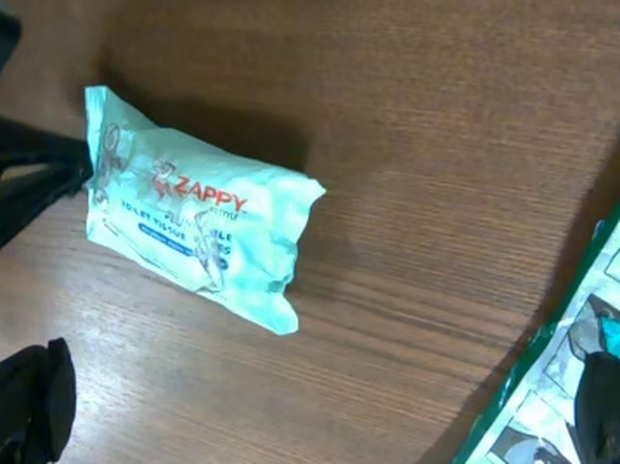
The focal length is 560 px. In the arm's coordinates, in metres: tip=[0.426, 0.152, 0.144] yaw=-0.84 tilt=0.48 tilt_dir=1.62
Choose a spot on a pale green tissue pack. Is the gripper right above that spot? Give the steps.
Pale green tissue pack: pixel (200, 210)
Going straight down, the gripper lands at: (449, 216)
Offset right in the image ≈ -0.098 m
Offset up in the image ≈ 0.001 m
Image right, in the arm's axes = (cos(yaw), sin(yaw)) = (cos(-0.84), sin(-0.84)) = (0.667, -0.745)
Image up, in the arm's axes = (-sin(yaw), cos(yaw)) = (0.745, 0.667)
Move = offset right × image right + offset up × image up = -0.098 × (0.667, -0.745) + 0.001 × (0.745, 0.667) = (-0.065, 0.074) m
Target = tip + move = (0.426, 0.152) + (-0.065, 0.074) = (0.361, 0.226) m
Distance to move = √((-0.065)² + 0.074²) = 0.098 m
Lined up (within 0.02 m)? 0.098 ≥ 0.02, so no
